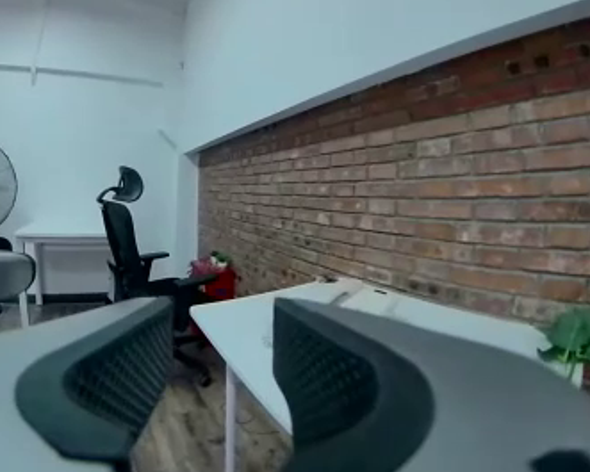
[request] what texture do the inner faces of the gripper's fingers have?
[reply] a bumpy grid pattern
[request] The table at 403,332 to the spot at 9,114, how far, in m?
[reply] approximately 2.72 meters
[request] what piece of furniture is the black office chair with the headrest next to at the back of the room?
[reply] it's next to a white table.
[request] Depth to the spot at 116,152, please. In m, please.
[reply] approximately 1.88 meters
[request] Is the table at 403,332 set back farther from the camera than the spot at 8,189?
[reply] no
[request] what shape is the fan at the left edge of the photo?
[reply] the fan looks round, though part of it is cut off.
